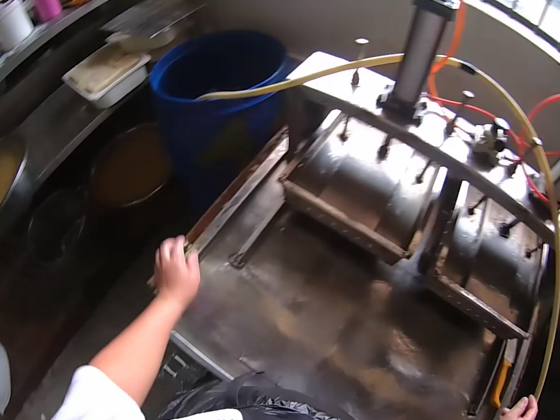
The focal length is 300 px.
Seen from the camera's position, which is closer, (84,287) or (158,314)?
(158,314)

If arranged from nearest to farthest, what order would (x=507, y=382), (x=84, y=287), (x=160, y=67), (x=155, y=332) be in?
(x=155, y=332) → (x=507, y=382) → (x=160, y=67) → (x=84, y=287)

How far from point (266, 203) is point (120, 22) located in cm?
110.9

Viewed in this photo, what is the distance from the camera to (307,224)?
801mm

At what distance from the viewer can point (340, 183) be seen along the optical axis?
72.8cm

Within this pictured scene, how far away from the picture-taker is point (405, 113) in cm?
58.7

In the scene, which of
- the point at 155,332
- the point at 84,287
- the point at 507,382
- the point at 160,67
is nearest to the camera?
the point at 155,332

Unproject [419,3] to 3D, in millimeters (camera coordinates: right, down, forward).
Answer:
(244, -356, 379)

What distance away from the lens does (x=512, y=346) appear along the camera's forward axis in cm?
60.9

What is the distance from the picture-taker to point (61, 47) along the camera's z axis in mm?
1212

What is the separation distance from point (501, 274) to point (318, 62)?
715 millimetres

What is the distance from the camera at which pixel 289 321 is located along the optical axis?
654mm

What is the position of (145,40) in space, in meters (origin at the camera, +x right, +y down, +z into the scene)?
(-0.553, -0.730, 1.020)

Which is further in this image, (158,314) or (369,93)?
(369,93)

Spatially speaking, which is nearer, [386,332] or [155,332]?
[155,332]

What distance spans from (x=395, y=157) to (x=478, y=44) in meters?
0.906

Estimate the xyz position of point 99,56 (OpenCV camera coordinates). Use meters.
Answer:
(-0.802, -0.715, 1.039)

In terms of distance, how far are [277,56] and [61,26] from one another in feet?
2.540

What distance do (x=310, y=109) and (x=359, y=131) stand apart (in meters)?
0.176

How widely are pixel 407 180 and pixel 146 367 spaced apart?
2.398 ft

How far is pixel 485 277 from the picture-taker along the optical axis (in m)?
0.600

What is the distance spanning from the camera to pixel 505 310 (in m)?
0.542

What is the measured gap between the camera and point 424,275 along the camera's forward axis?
2.409 ft
